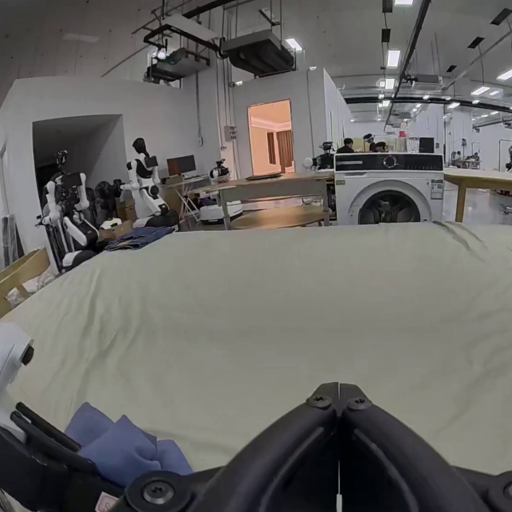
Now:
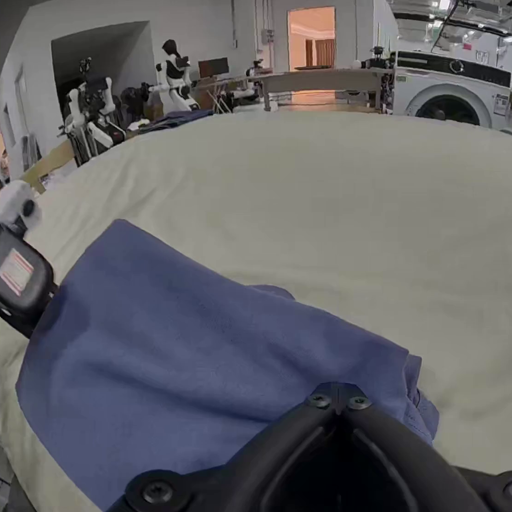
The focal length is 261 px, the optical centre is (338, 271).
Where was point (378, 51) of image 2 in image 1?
[326, 146]
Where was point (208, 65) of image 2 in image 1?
[176, 163]
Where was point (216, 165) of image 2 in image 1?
[164, 316]
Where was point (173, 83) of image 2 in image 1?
[143, 183]
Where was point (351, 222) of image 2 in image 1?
[250, 386]
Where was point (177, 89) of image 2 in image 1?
[146, 188]
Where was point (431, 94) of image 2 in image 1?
[370, 193]
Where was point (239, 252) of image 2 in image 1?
[173, 413]
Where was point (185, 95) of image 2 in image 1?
[154, 194]
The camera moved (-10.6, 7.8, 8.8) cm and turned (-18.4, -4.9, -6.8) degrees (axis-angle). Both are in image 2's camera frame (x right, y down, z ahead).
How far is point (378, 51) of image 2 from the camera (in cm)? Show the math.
Match in image 1: (326, 146)
Lens distortion: too large to triangulate
Estimated depth: about 197.7 cm
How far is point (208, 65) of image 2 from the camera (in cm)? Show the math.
Match in image 1: (176, 163)
Lens distortion: too large to triangulate
Estimated depth: about 356.5 cm
